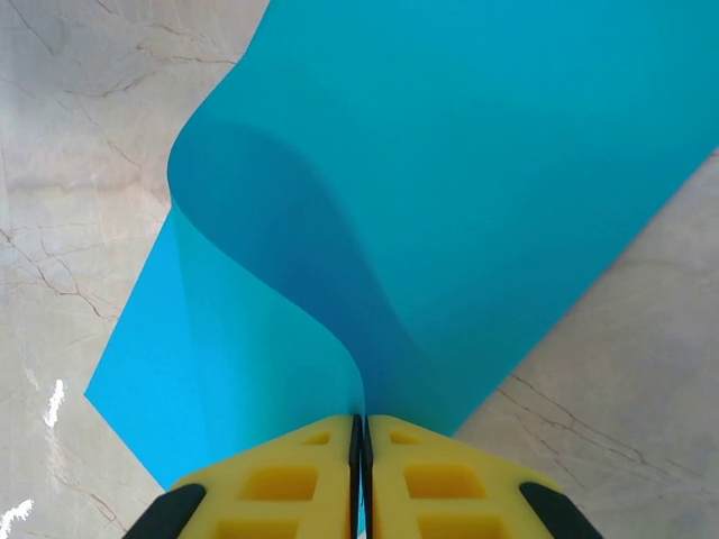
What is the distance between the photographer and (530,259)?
8.5 centimetres

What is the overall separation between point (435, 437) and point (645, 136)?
64 millimetres

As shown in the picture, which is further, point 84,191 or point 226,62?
point 84,191

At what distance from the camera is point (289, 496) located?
2.82 inches

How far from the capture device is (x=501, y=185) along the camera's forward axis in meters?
0.086

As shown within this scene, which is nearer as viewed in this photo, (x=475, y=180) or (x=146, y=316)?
(x=475, y=180)

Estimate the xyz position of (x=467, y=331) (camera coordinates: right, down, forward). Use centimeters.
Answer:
(2.4, 1.3, 9.2)

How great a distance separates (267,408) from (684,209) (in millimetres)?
102

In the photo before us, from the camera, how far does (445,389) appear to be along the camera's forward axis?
95 millimetres

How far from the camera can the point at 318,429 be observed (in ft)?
0.267

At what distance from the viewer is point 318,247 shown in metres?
0.105

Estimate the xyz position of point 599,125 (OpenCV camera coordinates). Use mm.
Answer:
(44, -26, 78)

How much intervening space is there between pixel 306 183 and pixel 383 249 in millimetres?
25

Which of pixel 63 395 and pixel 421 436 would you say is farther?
pixel 63 395

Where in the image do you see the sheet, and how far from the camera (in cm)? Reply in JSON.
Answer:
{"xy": [448, 202], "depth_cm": 9.0}

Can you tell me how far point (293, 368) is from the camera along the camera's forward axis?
0.112 m

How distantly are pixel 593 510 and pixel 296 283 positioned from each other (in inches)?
3.11

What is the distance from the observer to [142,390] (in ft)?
0.451
